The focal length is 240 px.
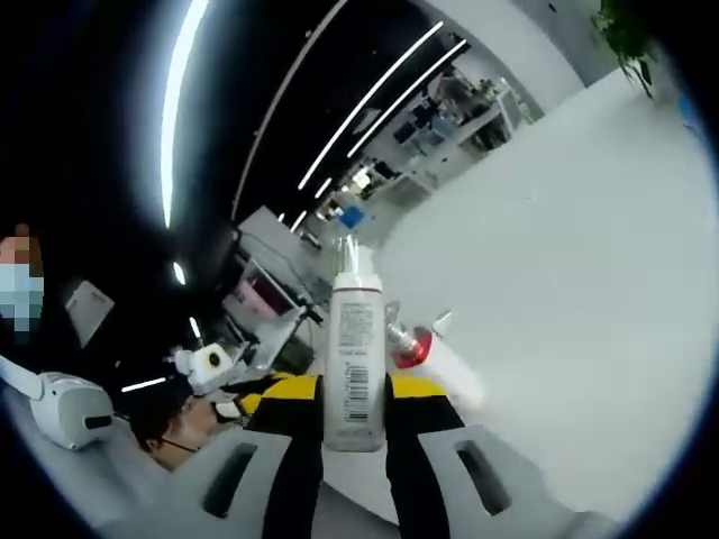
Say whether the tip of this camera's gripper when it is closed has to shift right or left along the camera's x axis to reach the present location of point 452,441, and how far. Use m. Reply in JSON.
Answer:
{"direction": "right", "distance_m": 0.017}

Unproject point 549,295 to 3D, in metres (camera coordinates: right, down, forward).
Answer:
(0.250, 0.033, 0.231)

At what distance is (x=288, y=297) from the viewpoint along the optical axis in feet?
2.54

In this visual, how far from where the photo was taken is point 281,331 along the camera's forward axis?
0.81m

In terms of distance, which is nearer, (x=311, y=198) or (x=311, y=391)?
(x=311, y=391)

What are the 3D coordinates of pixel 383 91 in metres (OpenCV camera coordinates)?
(0.570, -3.690, 3.871)

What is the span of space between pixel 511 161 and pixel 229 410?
0.95m

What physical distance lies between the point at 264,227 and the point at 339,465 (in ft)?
15.93

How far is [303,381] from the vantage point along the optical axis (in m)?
0.10

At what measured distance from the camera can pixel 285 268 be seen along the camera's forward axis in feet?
14.74

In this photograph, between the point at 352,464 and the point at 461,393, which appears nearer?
the point at 461,393

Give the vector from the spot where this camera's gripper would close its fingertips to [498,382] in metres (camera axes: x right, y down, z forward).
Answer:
(0.154, 0.074, 0.091)

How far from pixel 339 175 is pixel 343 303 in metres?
5.41

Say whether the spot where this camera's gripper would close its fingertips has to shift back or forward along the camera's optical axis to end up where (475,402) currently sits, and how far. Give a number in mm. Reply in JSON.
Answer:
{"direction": "forward", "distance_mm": 86}

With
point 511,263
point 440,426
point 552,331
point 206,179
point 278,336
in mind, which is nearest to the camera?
point 440,426

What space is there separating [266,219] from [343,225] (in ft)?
7.13

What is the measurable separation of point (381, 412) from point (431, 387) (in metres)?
0.03

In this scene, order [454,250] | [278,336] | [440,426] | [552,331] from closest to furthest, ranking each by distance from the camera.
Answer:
[440,426]
[552,331]
[454,250]
[278,336]

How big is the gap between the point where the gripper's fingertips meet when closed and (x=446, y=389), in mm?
119

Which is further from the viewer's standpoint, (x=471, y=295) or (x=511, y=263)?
(x=471, y=295)

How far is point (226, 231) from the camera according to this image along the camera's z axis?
2.022 ft

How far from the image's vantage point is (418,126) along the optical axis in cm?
415.2

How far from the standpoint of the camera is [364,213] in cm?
329.6

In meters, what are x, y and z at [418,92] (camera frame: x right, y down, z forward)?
(1.297, -3.699, 3.811)

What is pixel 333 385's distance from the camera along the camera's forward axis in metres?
0.10

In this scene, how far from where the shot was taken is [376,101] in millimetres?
4104

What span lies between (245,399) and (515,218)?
1.875 feet
